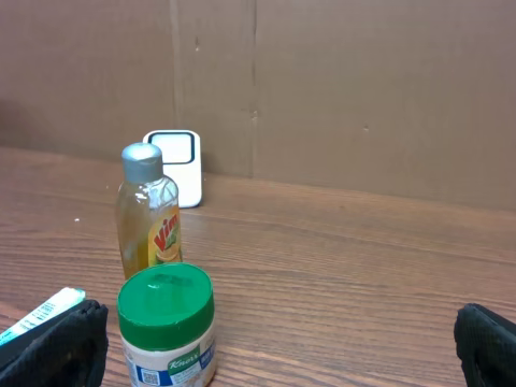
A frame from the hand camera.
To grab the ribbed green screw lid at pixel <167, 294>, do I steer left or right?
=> left
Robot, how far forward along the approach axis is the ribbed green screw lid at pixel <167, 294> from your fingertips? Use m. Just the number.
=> 0.122
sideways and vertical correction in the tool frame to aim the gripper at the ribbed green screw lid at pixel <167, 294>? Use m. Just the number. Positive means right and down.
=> (-0.087, 0.097)
